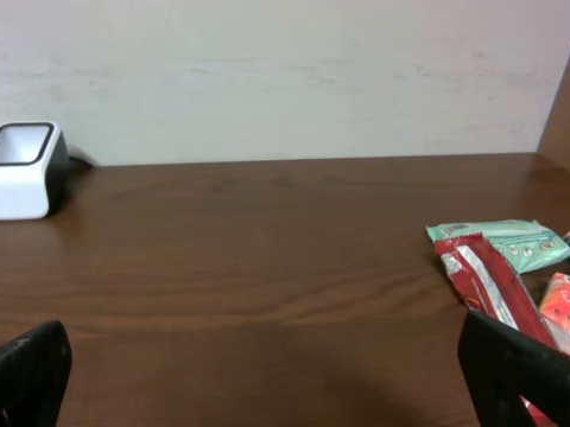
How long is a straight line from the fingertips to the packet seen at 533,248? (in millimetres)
388 mm.
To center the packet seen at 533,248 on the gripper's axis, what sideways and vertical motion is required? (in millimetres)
269 mm right, then 116 mm down.
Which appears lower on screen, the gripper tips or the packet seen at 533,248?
The gripper tips.
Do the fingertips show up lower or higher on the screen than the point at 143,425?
Higher.
